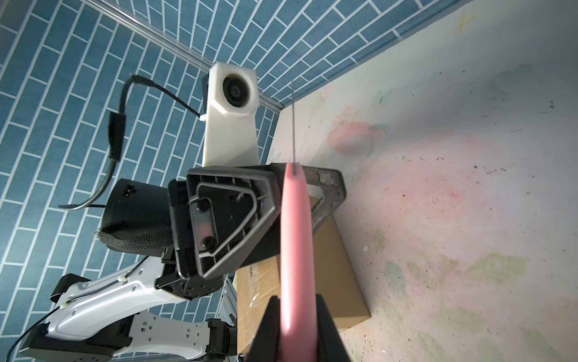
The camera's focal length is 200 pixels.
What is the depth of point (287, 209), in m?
0.07
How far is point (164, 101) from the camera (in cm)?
71.2
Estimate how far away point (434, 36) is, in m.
0.37
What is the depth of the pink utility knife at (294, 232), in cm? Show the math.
True size ~ 1.1 cm
Edge pixels: (281, 232), (312, 232)
Size in pixels = 312 - 281 = 31 px
Distance = focal length * true size / size in pixels = 200 * 1.1 / 31 = 7.1 cm
